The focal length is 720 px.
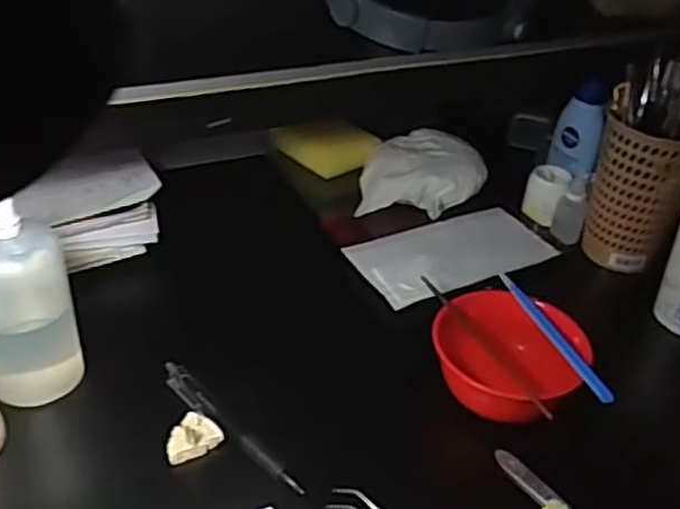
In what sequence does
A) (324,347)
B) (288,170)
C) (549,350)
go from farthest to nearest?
1. (288,170)
2. (324,347)
3. (549,350)

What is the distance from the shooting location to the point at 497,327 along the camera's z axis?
0.553 meters

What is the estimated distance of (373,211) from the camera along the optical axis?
69.9 cm

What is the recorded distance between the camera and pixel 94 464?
0.565m

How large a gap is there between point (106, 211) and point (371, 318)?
244 mm

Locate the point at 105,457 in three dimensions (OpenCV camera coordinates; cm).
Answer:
(-18.5, 16.0, 57.2)

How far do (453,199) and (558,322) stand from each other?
0.217 m

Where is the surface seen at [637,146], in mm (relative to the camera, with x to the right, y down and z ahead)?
(255, -92, 603)

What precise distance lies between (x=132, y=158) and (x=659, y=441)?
57.6cm

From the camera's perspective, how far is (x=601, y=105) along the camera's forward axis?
679 millimetres

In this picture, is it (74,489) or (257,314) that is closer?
(74,489)

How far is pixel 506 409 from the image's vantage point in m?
0.464

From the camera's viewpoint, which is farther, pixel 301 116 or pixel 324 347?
pixel 301 116

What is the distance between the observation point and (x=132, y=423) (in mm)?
592

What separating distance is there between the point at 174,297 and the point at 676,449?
20.80 inches

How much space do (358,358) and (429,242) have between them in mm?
132

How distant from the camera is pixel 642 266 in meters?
0.659

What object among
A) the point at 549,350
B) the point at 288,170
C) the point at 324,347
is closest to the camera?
the point at 549,350

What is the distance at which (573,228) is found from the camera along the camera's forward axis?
2.311 ft

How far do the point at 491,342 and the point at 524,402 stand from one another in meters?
0.106

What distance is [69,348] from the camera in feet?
1.676

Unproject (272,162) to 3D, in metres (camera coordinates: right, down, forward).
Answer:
(-0.074, -0.101, 0.789)
